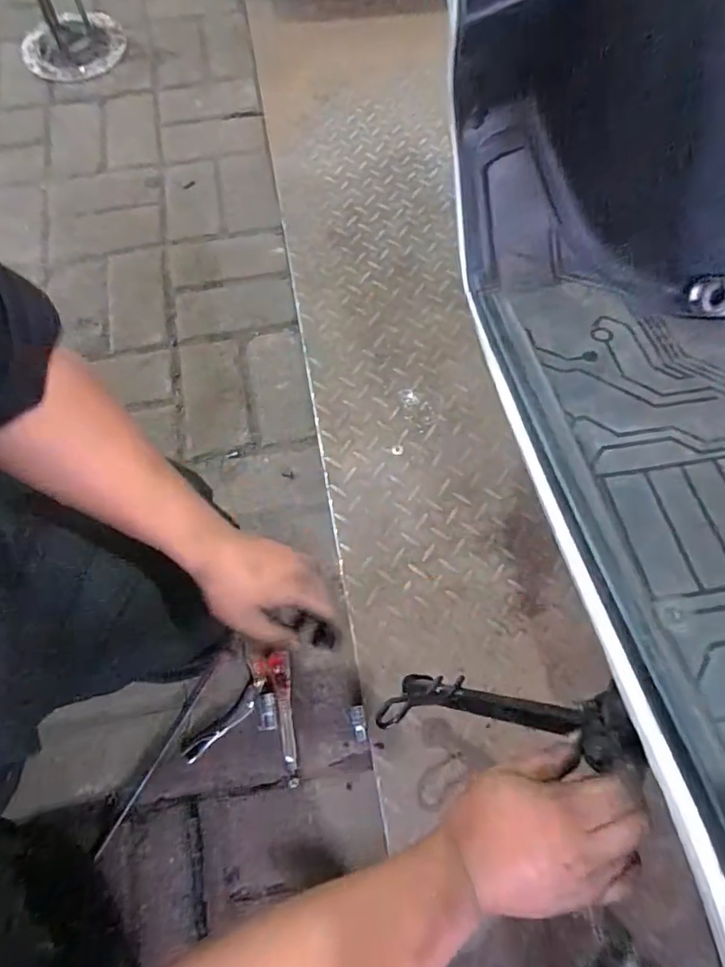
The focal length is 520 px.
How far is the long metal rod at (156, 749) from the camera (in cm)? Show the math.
Endpoints: (219, 655), (92, 851)
Actual size: about 27.9 cm
Size in the image = sqrt((219 - 92)^2 + (851 - 655)^2) = 234 px
Distance from the camera = focal length * actual size / size in the image = 520 * 27.9 / 234 = 62.0 cm
